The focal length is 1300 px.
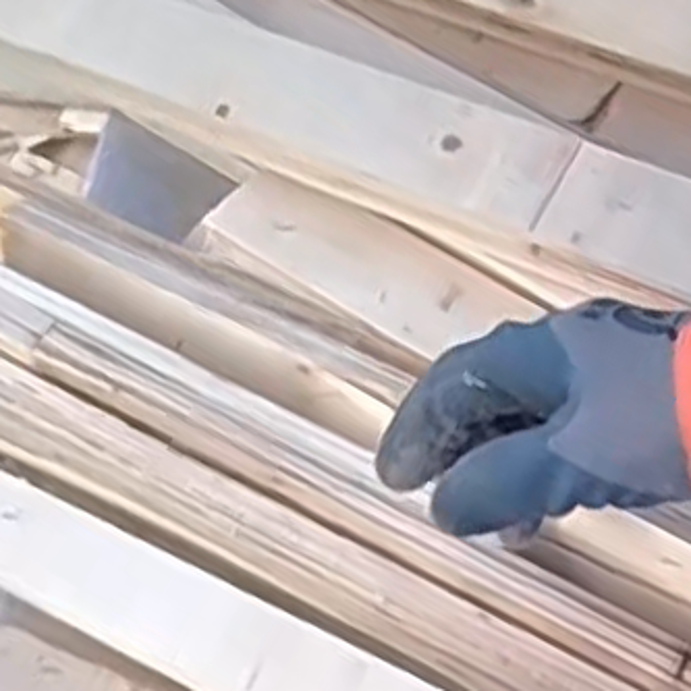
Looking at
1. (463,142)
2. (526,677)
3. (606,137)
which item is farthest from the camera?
(606,137)

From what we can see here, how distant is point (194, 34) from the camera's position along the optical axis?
62.8 cm

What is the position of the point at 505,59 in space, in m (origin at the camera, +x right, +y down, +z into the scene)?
(0.084, -0.152, 0.674)

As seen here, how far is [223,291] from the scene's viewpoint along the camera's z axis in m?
0.611

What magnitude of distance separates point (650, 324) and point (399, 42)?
1.053 feet

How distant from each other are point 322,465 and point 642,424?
176mm

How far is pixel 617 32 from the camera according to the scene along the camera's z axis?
63.4cm

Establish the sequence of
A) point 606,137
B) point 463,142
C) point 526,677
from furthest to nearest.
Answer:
point 606,137 → point 463,142 → point 526,677

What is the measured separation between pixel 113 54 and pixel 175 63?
0.104ft

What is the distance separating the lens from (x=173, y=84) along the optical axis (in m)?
0.618

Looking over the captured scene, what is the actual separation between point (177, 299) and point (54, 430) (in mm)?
78

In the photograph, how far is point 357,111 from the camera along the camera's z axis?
1.933ft

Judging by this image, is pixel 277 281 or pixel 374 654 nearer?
pixel 374 654

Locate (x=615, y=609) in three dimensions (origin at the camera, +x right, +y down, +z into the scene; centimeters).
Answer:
(10.5, 10.2, 50.4)

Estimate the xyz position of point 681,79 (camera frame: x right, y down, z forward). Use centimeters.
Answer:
(17.0, -13.4, 63.5)

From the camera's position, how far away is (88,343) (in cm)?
58.0

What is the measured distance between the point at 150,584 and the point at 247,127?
207 mm

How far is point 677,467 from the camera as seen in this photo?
40.1cm

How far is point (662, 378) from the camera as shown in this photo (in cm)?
40.8

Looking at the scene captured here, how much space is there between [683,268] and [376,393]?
0.141m

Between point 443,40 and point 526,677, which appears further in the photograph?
point 443,40

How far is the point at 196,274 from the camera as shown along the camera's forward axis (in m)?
0.619
